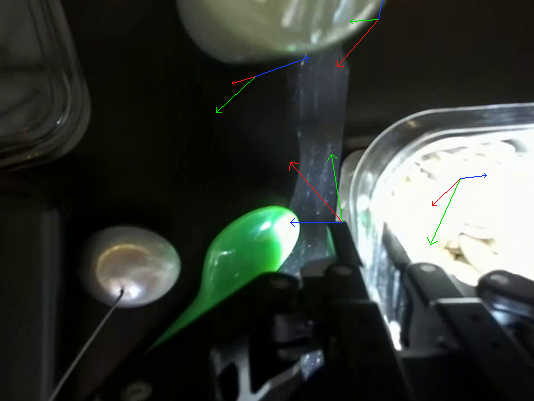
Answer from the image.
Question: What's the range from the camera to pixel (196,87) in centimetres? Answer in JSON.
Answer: {"value_cm": 19.2}

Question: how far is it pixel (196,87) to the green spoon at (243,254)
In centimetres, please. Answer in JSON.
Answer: {"value_cm": 7.4}

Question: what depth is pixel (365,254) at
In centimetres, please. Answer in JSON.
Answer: {"value_cm": 16.9}

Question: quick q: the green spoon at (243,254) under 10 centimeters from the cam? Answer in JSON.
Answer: {"value": false}

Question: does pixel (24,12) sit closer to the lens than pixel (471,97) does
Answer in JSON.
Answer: {"value": true}

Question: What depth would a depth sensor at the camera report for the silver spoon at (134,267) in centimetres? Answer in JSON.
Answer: {"value_cm": 17.8}

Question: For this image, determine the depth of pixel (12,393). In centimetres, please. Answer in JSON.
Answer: {"value_cm": 16.5}

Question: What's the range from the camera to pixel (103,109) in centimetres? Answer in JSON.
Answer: {"value_cm": 18.6}

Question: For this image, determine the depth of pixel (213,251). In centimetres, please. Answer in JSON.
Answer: {"value_cm": 19.2}

